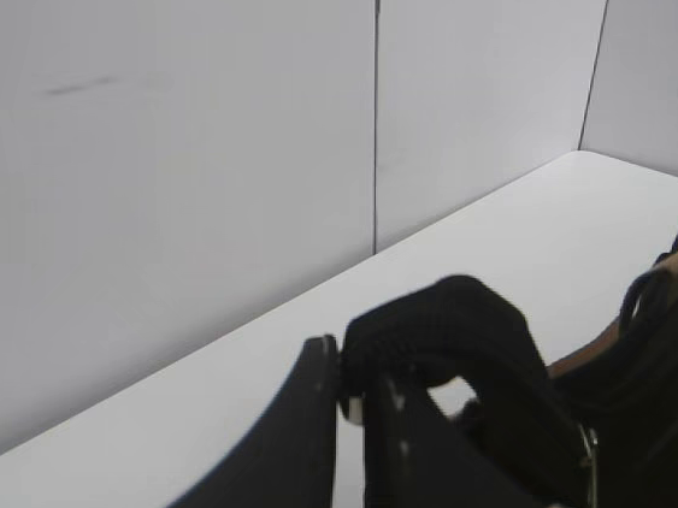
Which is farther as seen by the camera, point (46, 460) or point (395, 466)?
point (46, 460)

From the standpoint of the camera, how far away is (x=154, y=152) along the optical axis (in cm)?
42.5

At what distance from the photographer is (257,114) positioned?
1.542 ft

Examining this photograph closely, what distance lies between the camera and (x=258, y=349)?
0.496 metres

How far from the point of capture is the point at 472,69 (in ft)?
2.054

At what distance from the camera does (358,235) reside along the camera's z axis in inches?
24.13

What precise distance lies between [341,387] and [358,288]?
466 millimetres

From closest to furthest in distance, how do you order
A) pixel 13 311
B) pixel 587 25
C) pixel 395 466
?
pixel 395 466
pixel 13 311
pixel 587 25

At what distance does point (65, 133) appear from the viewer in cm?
38.0

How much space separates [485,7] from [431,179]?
18.6 cm

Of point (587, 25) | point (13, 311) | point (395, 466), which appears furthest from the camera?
point (587, 25)

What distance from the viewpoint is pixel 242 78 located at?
44.7cm

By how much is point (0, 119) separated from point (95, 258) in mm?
116

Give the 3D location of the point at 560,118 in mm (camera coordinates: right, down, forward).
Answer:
(299, -183, 793)

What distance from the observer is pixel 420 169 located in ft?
2.091

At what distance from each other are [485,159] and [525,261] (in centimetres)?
16.6

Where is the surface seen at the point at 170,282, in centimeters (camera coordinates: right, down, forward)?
(-13.6, 2.3, 48.1)

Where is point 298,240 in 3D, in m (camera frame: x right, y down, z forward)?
(-0.039, -0.013, 0.557)

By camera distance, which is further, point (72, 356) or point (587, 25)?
point (587, 25)

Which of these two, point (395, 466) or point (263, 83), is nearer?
point (395, 466)

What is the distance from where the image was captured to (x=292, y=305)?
21.41 inches

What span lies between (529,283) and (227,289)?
28.6 centimetres

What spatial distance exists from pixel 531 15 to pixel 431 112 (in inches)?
6.89
